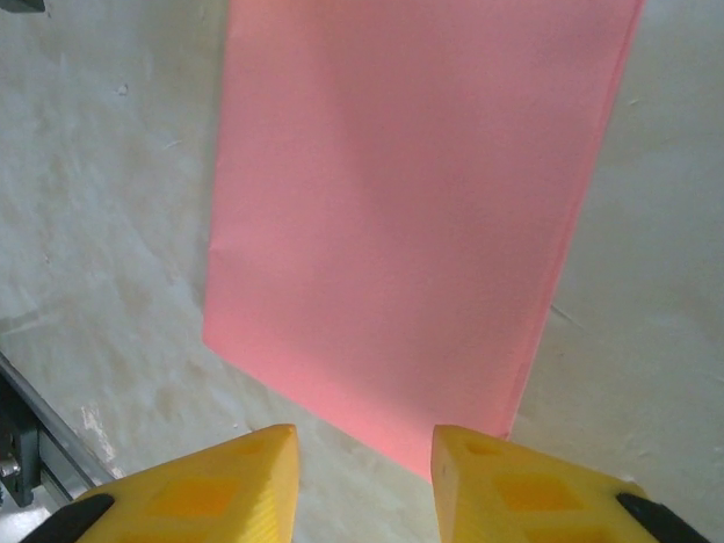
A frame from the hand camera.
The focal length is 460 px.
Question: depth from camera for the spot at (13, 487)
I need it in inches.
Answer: Close to 12 in.

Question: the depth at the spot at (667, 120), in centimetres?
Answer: That's 7 cm.

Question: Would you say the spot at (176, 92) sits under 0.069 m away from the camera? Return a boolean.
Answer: False

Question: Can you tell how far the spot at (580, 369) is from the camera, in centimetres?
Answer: Roughly 9 cm.

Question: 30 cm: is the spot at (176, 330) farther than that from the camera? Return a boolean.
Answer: False

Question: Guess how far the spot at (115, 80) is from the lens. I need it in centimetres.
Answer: Somewhere near 16 cm.

